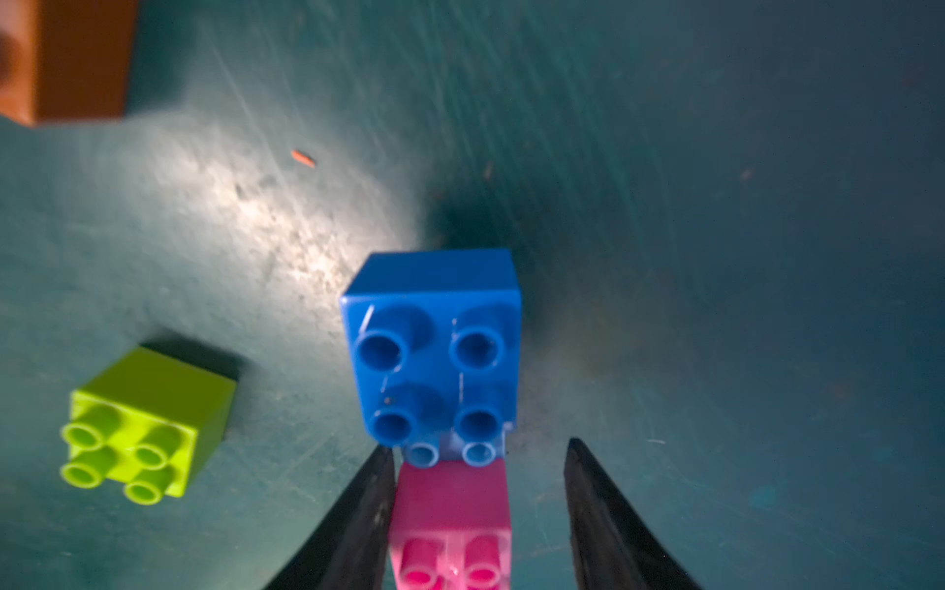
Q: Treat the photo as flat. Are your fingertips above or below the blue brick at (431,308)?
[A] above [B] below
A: [B] below
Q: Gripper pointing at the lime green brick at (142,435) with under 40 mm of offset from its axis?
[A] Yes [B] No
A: [B] No
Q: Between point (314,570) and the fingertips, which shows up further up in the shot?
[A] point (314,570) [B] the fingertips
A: [B] the fingertips
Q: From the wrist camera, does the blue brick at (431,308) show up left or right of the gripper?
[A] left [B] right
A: [A] left
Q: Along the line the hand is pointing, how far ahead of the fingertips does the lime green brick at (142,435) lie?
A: 5 mm
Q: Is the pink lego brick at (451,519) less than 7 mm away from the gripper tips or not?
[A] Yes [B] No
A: [B] No
